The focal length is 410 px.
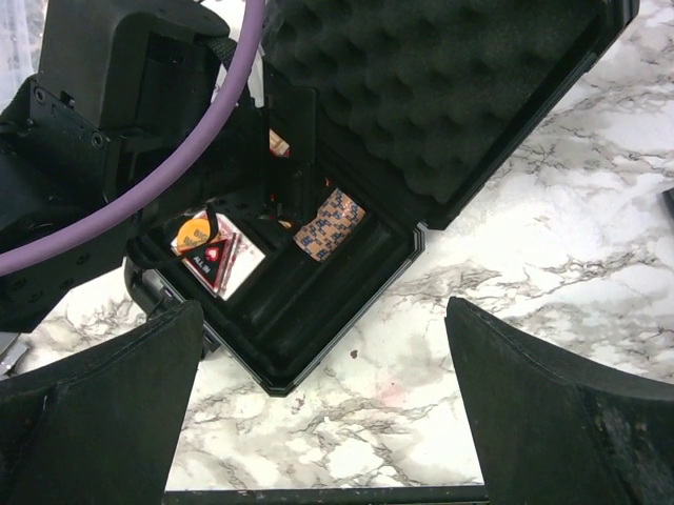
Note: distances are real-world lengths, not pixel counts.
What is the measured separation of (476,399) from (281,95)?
0.810 feet

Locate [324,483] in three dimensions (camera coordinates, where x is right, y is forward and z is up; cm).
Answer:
(-1.6, 43.7, -24.4)

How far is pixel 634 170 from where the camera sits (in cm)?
39.5

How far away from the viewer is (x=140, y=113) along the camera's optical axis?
0.186 metres

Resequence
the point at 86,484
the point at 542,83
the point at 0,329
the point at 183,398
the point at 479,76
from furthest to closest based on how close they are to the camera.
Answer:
the point at 479,76 > the point at 542,83 > the point at 0,329 > the point at 183,398 > the point at 86,484

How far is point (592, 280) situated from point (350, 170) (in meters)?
0.258

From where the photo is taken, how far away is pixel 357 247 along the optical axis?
16.84 inches

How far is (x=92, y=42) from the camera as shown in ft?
0.521

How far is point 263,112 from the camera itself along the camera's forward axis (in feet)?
0.922

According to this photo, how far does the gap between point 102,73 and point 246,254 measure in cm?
28.2

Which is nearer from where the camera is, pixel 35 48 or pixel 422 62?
pixel 422 62

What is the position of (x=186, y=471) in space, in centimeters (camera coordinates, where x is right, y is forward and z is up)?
(-17.5, 46.6, -24.7)

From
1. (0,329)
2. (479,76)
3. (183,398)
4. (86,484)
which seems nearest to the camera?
(86,484)

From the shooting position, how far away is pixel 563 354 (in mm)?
91

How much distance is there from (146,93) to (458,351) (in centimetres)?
16.9

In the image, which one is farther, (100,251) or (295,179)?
(295,179)

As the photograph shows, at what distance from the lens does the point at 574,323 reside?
399 mm

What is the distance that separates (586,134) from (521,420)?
0.408m

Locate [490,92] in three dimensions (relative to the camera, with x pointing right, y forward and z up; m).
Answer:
(0.103, 0.283, 0.113)

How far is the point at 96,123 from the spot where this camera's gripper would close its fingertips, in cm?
12.3

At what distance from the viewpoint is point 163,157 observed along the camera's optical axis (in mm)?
206

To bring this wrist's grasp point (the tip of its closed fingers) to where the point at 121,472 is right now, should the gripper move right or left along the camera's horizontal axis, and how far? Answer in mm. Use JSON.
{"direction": "left", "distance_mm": 44}

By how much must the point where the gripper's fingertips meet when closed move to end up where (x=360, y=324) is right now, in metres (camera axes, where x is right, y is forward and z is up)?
(0.027, 0.288, -0.054)

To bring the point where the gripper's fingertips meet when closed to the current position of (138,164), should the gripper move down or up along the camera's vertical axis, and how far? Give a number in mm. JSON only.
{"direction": "up", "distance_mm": 63}

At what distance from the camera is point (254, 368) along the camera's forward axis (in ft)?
1.330

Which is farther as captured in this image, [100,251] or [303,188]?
[303,188]

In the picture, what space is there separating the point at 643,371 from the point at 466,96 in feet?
1.027
